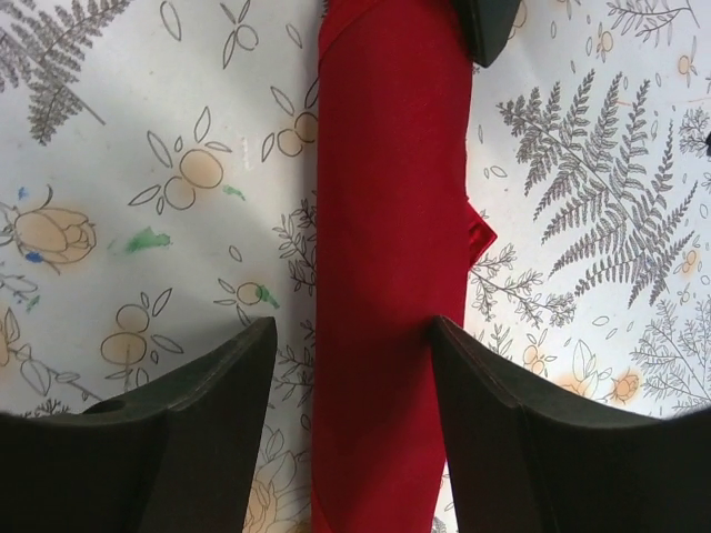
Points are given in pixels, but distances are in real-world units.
The Euclidean distance from point (330, 361) to point (191, 185) measures 0.07m.
The depth of point (638, 139) is 0.21m.
In camera coordinates, point (266, 399) has a depth of 0.13m.
The distance of point (89, 51) from point (266, 399) is about 0.11m.
The camera sees point (502, 482) at a depth of 0.08m.
